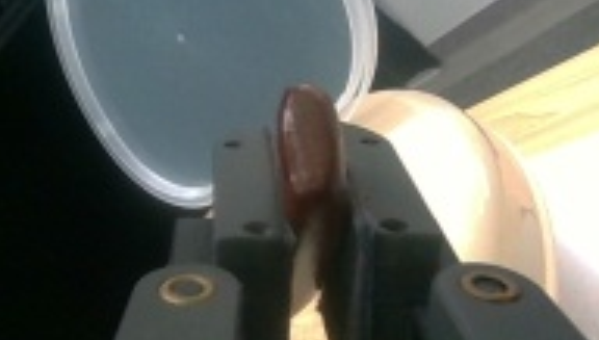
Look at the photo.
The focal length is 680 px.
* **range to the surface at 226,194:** 9.0 cm
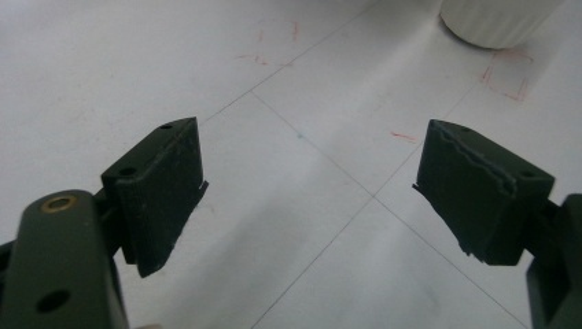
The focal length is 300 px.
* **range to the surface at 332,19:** 20.7 cm
